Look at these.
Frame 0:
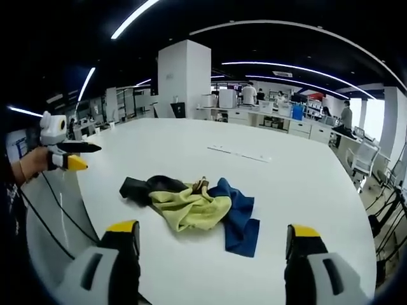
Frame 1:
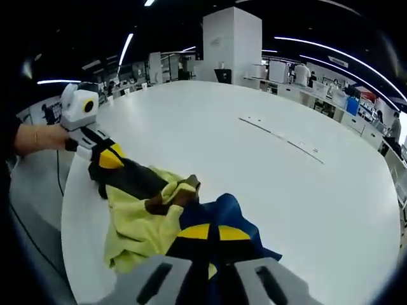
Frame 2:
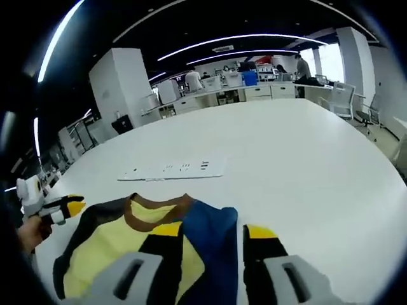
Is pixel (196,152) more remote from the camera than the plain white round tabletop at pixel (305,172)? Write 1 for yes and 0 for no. 1
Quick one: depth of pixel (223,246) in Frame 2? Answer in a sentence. I'd say 120mm.
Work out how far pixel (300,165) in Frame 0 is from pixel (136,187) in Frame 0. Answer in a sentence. It comes to 615mm.
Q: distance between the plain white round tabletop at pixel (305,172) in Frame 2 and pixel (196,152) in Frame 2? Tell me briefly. Best guess: 246mm.
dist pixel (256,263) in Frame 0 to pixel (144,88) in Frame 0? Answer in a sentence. The distance is about 7287mm.
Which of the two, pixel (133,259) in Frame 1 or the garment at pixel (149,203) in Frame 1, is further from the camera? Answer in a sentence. The garment at pixel (149,203) in Frame 1 sits farther back.
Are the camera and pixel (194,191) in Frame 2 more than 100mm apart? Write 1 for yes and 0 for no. 1
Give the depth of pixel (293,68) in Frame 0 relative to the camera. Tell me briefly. Roughly 3857mm.
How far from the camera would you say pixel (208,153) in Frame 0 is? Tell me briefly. Roughly 591mm.
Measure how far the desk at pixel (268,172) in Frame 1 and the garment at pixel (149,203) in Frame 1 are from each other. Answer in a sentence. My estimate is 200mm.
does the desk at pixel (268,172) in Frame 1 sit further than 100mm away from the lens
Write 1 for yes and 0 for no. 1
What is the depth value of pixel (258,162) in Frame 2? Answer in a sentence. The depth is 235mm.
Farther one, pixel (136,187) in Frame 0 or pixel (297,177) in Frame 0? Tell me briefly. pixel (297,177) in Frame 0
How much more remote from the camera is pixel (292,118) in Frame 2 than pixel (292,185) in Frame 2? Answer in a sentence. Depth difference is 201mm.
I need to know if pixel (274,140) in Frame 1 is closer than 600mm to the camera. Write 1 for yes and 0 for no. 1
